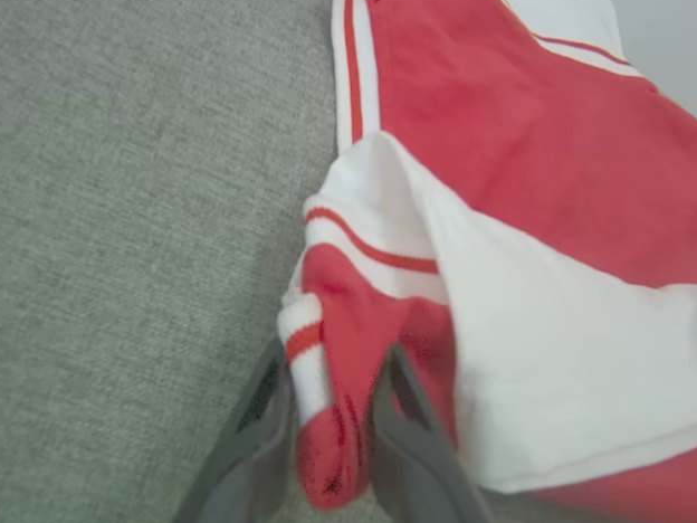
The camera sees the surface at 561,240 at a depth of 20 centimetres.
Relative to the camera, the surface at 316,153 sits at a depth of 16 centimetres.
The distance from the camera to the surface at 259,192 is 14 centimetres.
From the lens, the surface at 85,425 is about 10 centimetres away.
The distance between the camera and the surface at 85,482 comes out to 9 centimetres.
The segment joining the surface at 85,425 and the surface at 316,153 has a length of 10 centimetres.
